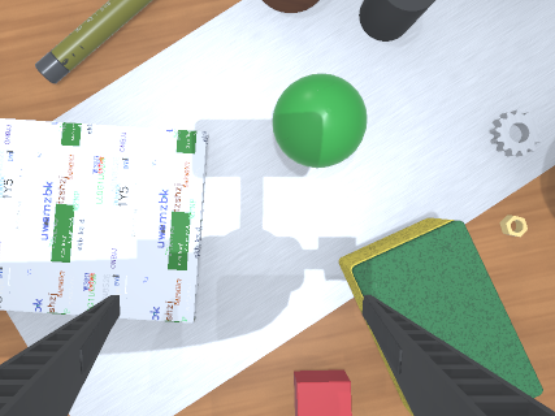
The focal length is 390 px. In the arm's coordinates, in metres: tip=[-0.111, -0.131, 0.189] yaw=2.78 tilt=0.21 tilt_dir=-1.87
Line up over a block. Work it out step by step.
Block: at (322, 401)
Where the gripper would land: (243, 258)
Error right in the image ≈ 0.050 m
Error up in the image ≈ -0.087 m
Image right, in the arm's axes = (cos(yaw), sin(yaw)) = (cos(2.78), sin(2.78)) = (-0.935, 0.354)
Image up, in the arm's axes = (-sin(yaw), cos(yaw)) = (-0.354, -0.935)
Move = error right × image right + error up × image up = 0.050 × (-0.935, 0.354) + (-0.087) × (-0.354, -0.935) = (-0.016, 0.099) m
Target = tip + move = (-0.111, -0.131) + (-0.016, 0.099) = (-0.127, -0.032) m
Length of the move = √((-0.016)² + 0.099²) = 0.100 m
Lined up before moving (within 0.02 m)? 0.100 ≥ 0.02, so no
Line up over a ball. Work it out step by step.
Ball: at (320, 120)
Where the gripper would land: (243, 258)
Error right in the image ≈ 0.041 m
Error up in the image ≈ 0.082 m
Image right, in the arm's axes = (cos(yaw), sin(yaw)) = (cos(2.78), sin(2.78)) = (-0.935, 0.354)
Image up, in the arm's axes = (-sin(yaw), cos(yaw)) = (-0.354, -0.935)
Move = error right × image right + error up × image up = 0.041 × (-0.935, 0.354) + 0.082 × (-0.354, -0.935) = (-0.067, -0.062) m
Target = tip + move = (-0.111, -0.131) + (-0.067, -0.062) = (-0.178, -0.193) m
Length of the move = √((-0.067)² + (-0.062)²) = 0.091 m
Lined up before moving (within 0.02 m)? 0.091 ≥ 0.02, so no
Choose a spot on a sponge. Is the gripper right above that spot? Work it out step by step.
Sponge: at (442, 295)
Where the gripper would land: (243, 258)
Error right in the image ≈ 0.114 m
Error up in the image ≈ -0.015 m
Image right, in the arm's axes = (cos(yaw), sin(yaw)) = (cos(2.78), sin(2.78)) = (-0.935, 0.354)
Image up, in the arm's axes = (-sin(yaw), cos(yaw)) = (-0.354, -0.935)
Move = error right × image right + error up × image up = 0.114 × (-0.935, 0.354) + (-0.015) × (-0.354, -0.935) = (-0.101, 0.054) m
Target = tip + move = (-0.111, -0.131) + (-0.101, 0.054) = (-0.212, -0.077) m
Length of the move = √((-0.101)² + 0.054²) = 0.115 m
Lined up (within 0.02 m)? 0.115 ≥ 0.02, so no
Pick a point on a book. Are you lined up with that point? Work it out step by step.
Book: at (61, 217)
Where the gripper would land: (243, 258)
Error right in the image ≈ -0.119 m
Error up in the image ≈ 0.027 m
Image right, in the arm's axes = (cos(yaw), sin(yaw)) = (cos(2.78), sin(2.78)) = (-0.935, 0.354)
Image up, in the arm's axes = (-sin(yaw), cos(yaw)) = (-0.354, -0.935)
Move = error right × image right + error up × image up = -0.119 × (-0.935, 0.354) + 0.027 × (-0.354, -0.935) = (0.102, -0.067) m
Target = tip + move = (-0.111, -0.131) + (0.102, -0.067) = (-0.009, -0.198) m
Length of the move = √(0.102² + (-0.067)²) = 0.122 m
Lined up (within 0.02 m)? 0.122 ≥ 0.02, so no
